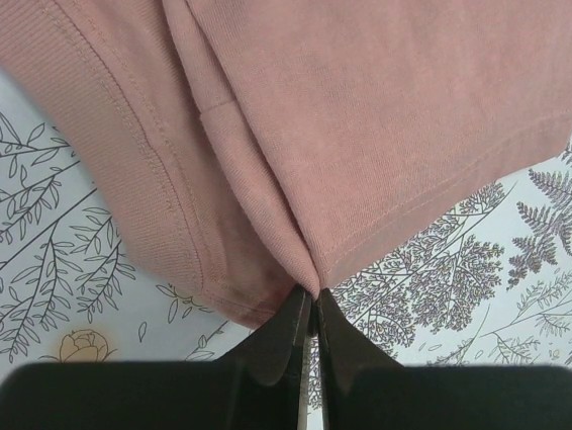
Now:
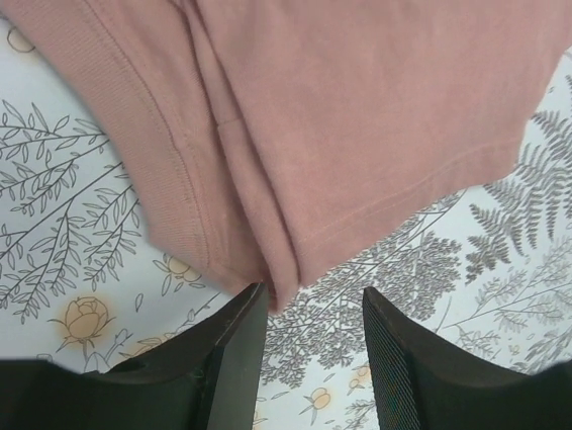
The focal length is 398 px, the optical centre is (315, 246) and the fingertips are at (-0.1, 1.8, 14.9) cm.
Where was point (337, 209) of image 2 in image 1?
[363, 212]
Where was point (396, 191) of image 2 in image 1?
[435, 183]
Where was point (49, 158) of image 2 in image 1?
[24, 175]
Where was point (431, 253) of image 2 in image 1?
[470, 259]
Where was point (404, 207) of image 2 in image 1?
[444, 201]
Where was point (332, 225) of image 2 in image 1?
[359, 231]
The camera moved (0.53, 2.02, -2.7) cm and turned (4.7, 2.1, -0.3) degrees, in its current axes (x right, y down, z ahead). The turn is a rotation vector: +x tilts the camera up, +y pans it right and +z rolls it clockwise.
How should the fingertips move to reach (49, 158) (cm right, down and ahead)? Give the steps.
In image 1: (24, 175)
Lens distortion: small
Without the rotation = (24, 175) rotated by (-4.7, -2.1, 0.3) degrees = (5, 205)
Parallax in y = 205 - 158 = 47 px
Pixels from centre = 205 - 246 = -41 px
Depth = (focal length × move down - pixels from centre × move ahead) / parallax = (398 × 2.02 - (-41) × (-2.7)) / 47 = (803.96 - 110.7) / 47 = 693.26 / 47 = 14.8 cm
Right of the camera ≈ -10.1 cm
Down from the camera ≈ -3.3 cm
From the fingertips = (right, down, depth) - fingertips = (-10.1, -3.3, 14.8) - (-0.1, 1.8, 14.9) = (-10.0, -5.1, -0.1) cm
Between the fingers? no
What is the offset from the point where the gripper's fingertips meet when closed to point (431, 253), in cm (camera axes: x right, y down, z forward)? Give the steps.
In image 1: (470, 259)
Lens distortion: small
Without the rotation = (470, 259) rotated by (-4.7, -2.1, 0.3) degrees = (454, 292)
Parallax in y = 292 - 253 = 39 px
Pixels from centre = 292 - 246 = 46 px
Depth = (focal length × move down - pixels from centre × move ahead) / parallax = (398 × 2.02 - 46 × (-2.7)) / 39 = (803.96 - (-124.2)) / 39 = 928.16 / 39 = 23.8 cm
Right of the camera = (x - centre x) × depth / focal length = (431 - 315) × 23.8 / 398 = 6.9 cm
Down from the camera = (y - centre y) × depth / focal length = (253 - 246) × 23.8 / 398 = 0.4 cm
From the fingertips = (right, down, depth) - fingertips = (6.9, 0.4, 23.8) - (-0.1, 1.8, 14.9) = (7.0, -1.4, 8.9) cm
Between the fingers? no
